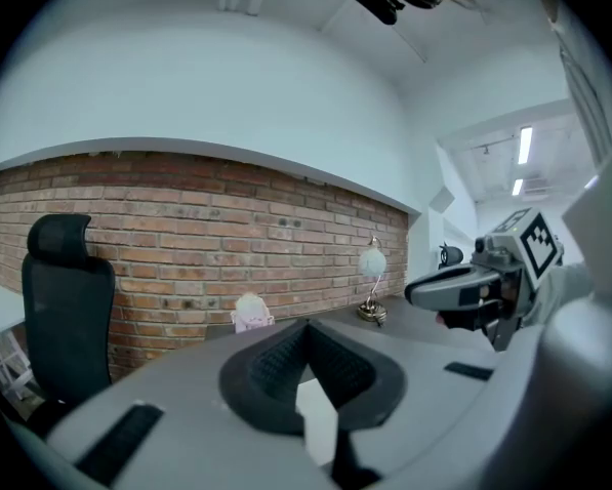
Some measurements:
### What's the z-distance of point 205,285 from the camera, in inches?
20.7 in

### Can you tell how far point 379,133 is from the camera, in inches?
33.9 in

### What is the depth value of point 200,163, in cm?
51.6 cm

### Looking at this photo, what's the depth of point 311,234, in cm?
75.0 cm

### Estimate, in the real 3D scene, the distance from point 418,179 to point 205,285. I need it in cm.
162.0 cm

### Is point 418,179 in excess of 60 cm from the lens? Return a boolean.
true

